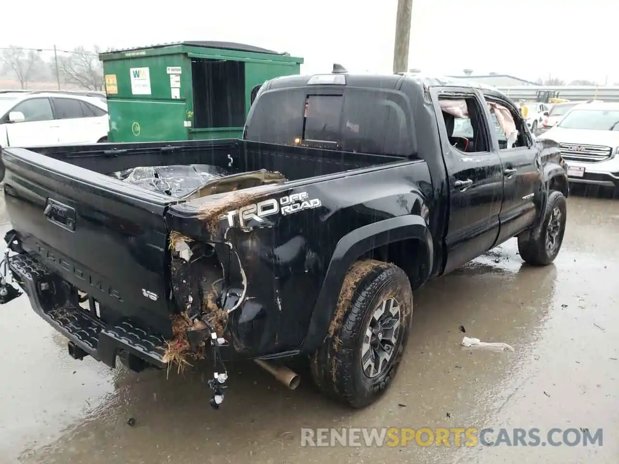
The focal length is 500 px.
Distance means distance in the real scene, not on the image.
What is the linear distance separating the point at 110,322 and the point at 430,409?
193 cm

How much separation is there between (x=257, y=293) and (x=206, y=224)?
0.42m

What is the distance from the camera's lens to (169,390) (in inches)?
125

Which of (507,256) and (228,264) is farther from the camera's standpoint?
(507,256)

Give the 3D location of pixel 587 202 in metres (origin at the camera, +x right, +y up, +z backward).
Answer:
(5.11, 0.55, -9.23)

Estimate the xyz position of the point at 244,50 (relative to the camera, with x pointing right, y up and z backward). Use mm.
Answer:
(-1121, 3138, -8648)

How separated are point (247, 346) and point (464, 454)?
138 cm

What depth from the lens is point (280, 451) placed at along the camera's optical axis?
268 centimetres

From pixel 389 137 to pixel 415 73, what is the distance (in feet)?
2.01

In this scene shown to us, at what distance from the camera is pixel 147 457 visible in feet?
8.50

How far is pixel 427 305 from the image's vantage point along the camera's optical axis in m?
4.56

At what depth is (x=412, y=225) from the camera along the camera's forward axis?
3051 mm

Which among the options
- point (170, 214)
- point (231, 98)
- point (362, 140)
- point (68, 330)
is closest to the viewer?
point (170, 214)

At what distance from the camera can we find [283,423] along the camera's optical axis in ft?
9.52

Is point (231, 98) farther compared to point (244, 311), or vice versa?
point (231, 98)

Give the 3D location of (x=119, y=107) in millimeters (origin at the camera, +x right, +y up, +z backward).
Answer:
(-3502, 2306, -9258)

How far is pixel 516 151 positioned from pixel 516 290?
140 centimetres

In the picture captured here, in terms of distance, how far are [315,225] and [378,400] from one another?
1324mm

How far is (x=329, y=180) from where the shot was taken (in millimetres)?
2596

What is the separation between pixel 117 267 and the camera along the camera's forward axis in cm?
232

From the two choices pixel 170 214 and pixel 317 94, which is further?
pixel 317 94

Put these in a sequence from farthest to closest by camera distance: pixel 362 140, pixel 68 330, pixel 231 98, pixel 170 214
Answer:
pixel 231 98 → pixel 362 140 → pixel 68 330 → pixel 170 214

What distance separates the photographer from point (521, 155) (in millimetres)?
4469
